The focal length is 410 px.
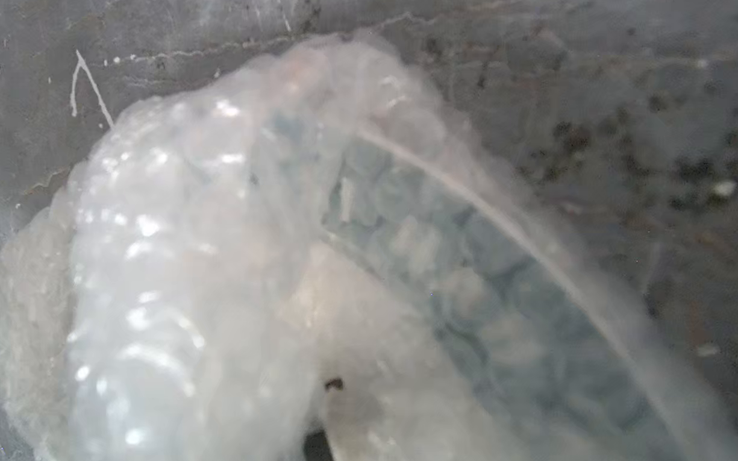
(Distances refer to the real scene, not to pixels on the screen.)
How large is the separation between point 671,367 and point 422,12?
7.7 cm

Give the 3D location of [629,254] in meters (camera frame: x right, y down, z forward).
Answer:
(0.045, 0.003, 0.081)

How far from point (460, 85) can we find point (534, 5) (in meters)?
0.019

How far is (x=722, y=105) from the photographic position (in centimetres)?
7.3

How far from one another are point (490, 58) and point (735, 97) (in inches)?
1.45

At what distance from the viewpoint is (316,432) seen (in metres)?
0.084

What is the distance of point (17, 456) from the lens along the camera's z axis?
7.84 inches

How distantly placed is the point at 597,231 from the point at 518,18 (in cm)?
4.0

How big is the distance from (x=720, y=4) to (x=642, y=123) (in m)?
0.019

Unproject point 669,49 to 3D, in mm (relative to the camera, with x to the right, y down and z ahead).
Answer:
(49, -29, 74)

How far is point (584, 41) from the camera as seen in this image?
78 mm

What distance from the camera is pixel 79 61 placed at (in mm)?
141

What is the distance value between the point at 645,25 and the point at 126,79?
147 mm

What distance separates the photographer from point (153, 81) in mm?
125

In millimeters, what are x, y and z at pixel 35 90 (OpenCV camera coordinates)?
(-153, -59, 158)

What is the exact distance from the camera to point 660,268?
0.261 ft

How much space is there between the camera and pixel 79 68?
0.142 metres

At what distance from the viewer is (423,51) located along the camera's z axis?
3.50 inches
